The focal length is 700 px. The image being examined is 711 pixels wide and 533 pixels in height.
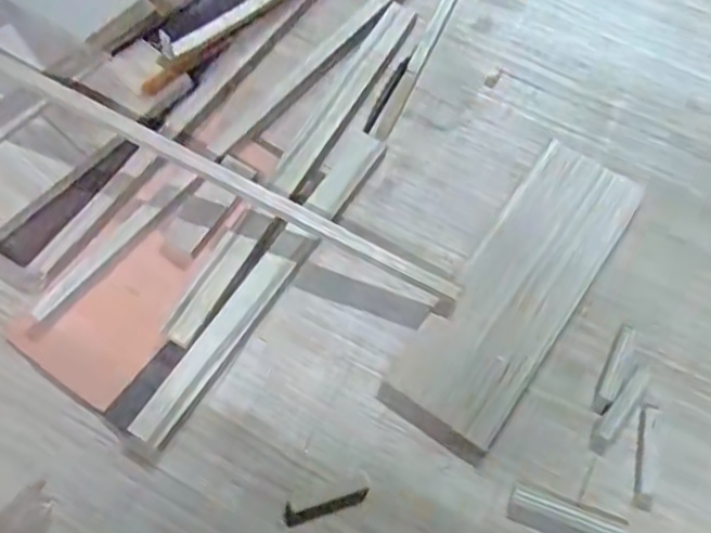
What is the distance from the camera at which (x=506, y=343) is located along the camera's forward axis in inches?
23.42

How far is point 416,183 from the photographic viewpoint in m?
0.674

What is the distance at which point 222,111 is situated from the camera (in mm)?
685

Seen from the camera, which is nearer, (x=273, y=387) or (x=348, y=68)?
(x=273, y=387)

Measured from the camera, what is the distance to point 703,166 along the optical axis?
0.649 metres

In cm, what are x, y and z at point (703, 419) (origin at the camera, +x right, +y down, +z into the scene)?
(28.9, 12.7, 57.9)

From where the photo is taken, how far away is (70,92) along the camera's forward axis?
66.8cm

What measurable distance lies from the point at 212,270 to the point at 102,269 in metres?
0.100

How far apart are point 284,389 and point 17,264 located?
262 millimetres

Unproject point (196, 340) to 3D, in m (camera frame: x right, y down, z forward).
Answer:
(-0.134, 0.063, 0.598)

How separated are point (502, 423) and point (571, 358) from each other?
83 millimetres

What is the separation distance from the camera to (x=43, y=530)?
549 mm

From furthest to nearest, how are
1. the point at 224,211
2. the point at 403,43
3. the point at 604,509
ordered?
1. the point at 403,43
2. the point at 224,211
3. the point at 604,509

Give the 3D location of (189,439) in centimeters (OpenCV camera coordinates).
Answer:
(-13.7, 14.2, 58.2)

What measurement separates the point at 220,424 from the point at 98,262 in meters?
0.182

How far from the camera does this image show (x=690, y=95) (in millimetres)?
703

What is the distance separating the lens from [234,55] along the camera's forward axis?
711 millimetres

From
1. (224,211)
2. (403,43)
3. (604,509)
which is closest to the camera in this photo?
(604,509)

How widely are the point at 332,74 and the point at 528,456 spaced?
0.403 meters

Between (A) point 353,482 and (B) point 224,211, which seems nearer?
(A) point 353,482

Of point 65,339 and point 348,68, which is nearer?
point 65,339

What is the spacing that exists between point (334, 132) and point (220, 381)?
25.8 cm

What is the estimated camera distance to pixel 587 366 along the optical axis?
1.948 feet
